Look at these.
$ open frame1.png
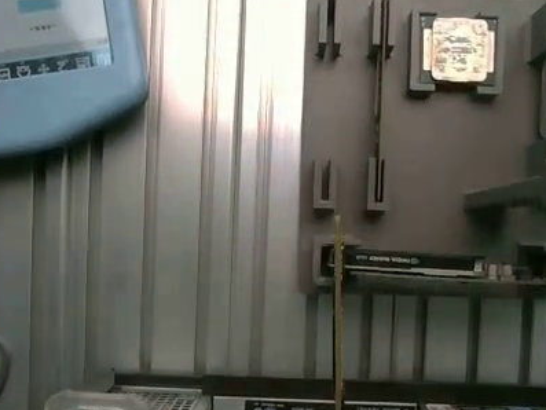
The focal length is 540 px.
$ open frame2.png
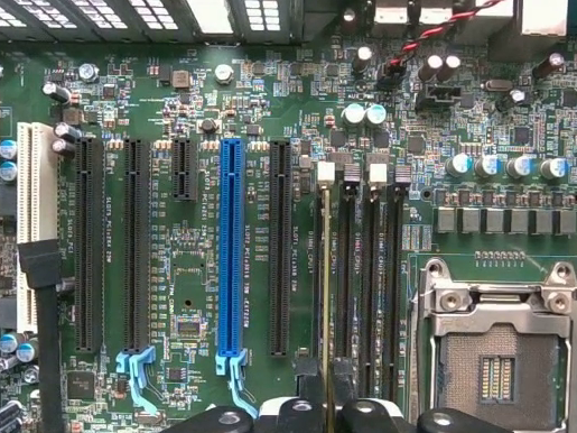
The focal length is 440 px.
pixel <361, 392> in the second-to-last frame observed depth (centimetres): 36.5
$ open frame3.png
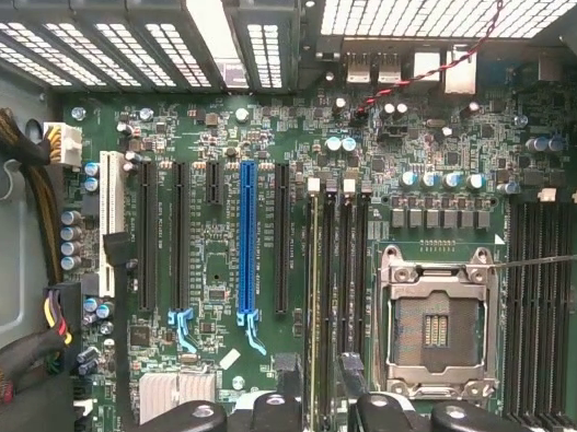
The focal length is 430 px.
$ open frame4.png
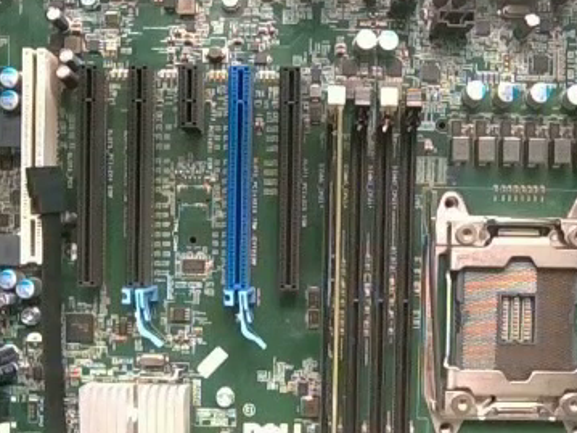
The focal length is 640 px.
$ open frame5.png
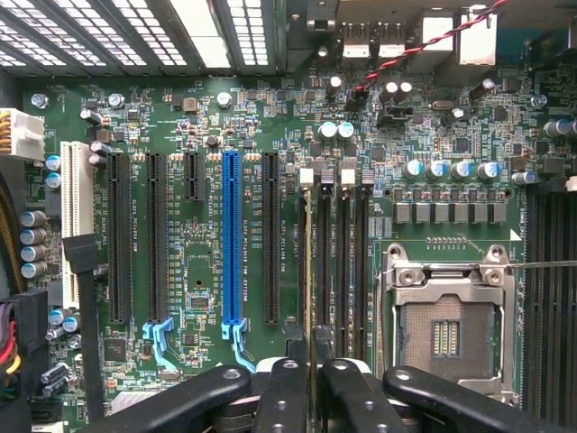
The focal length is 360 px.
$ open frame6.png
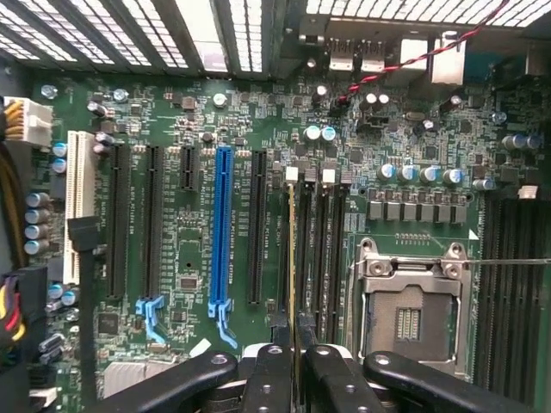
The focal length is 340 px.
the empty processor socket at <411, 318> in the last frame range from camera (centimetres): 20.6
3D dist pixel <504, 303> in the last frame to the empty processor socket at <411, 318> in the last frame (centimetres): 5.8
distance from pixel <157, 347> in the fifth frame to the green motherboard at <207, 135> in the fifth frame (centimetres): 11.4
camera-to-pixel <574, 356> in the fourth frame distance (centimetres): 25.6
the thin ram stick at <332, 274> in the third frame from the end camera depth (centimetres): 25.9
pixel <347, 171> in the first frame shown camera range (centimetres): 38.3
